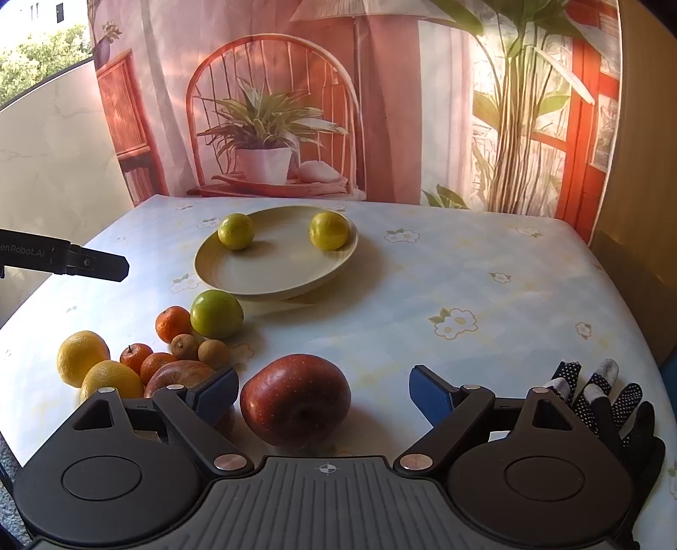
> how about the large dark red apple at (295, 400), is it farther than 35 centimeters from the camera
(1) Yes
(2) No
(2)
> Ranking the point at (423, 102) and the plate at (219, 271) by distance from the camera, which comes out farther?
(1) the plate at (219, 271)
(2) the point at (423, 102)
(2)
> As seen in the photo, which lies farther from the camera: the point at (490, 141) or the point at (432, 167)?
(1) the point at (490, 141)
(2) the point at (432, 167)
(2)
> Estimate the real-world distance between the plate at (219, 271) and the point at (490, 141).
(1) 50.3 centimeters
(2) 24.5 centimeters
(1)
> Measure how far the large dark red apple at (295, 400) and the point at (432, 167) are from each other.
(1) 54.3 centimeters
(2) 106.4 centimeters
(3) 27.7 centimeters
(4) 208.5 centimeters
(1)
